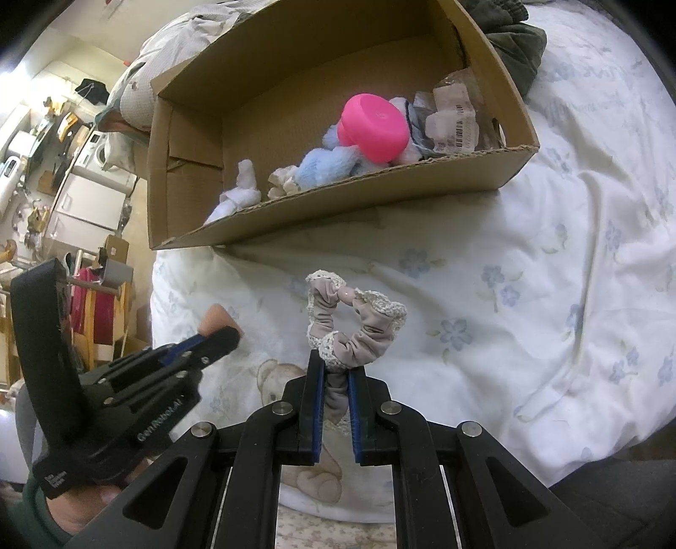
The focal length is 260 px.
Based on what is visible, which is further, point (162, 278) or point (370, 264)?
point (162, 278)

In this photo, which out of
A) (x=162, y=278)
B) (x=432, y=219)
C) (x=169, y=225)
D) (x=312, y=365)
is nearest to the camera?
(x=312, y=365)

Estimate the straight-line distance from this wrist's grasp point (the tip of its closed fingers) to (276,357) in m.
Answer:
0.097

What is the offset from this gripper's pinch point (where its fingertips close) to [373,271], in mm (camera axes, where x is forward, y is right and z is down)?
(55, 26, -52)

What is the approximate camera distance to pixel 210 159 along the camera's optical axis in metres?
0.248

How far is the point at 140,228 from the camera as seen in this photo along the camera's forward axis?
1.574 metres

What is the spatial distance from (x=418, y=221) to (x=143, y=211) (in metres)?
2.285

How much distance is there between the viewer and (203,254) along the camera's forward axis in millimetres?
277

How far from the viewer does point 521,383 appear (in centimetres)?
12.4

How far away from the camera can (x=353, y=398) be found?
0.279 ft

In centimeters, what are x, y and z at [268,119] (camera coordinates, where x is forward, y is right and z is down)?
(23.1, -7.4, -19.0)

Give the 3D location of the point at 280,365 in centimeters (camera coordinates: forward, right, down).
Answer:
(20.7, -4.6, 6.0)

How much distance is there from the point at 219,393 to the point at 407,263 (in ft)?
0.697

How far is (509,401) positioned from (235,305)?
0.243 m

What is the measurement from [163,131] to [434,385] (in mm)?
334

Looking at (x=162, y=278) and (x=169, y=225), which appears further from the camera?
(x=162, y=278)

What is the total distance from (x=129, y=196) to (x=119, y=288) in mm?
1612

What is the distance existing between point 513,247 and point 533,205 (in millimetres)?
40

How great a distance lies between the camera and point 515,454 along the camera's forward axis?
0.376 ft

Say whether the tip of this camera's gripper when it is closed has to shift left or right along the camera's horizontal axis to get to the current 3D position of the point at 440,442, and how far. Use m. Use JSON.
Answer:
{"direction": "right", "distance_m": 0.030}

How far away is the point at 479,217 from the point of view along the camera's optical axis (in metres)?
0.158

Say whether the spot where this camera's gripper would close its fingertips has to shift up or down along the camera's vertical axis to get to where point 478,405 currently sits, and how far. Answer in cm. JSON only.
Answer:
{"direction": "down", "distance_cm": 3.5}

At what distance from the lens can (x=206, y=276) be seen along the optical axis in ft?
0.875

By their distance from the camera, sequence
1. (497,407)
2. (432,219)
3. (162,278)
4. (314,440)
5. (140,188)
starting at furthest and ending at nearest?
(140,188), (162,278), (432,219), (497,407), (314,440)

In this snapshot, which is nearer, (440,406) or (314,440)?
(314,440)

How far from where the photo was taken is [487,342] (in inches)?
5.63

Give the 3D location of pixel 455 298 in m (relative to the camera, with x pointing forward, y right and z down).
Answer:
(0.158, 0.079, 0.004)
